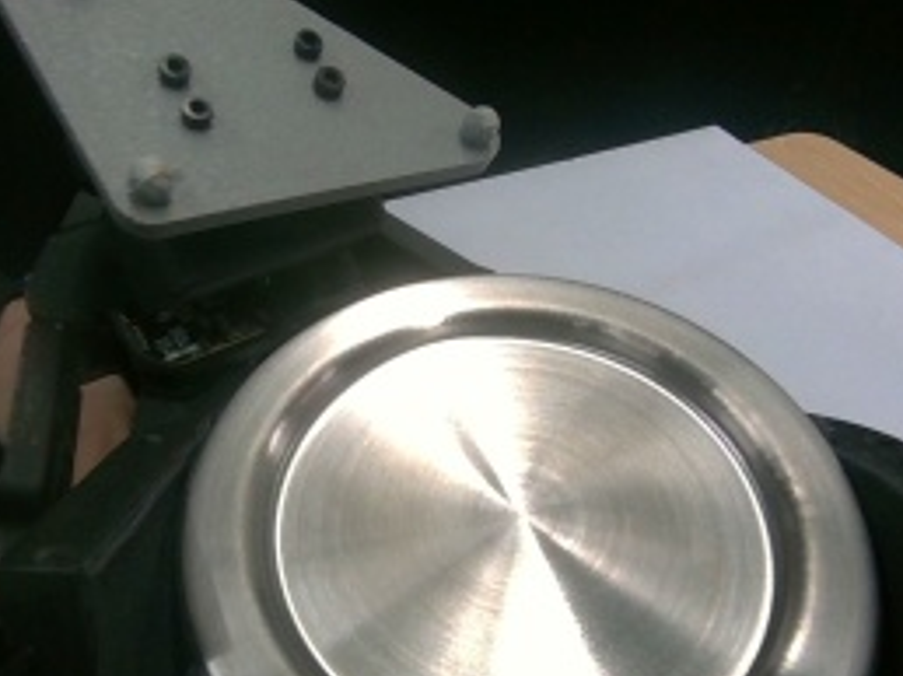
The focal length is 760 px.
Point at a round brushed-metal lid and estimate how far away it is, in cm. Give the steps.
Pixel: (530, 572)
Opposite edges: (187, 555), (866, 555)
Size in the image = 866 - 187 = 679 px
Actual size: about 6.4 cm
Distance = focal length * actual size / size in the image = 760 * 6.4 / 679 = 7.2 cm
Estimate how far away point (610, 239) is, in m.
0.462
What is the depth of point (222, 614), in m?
0.067
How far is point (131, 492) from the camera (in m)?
0.075
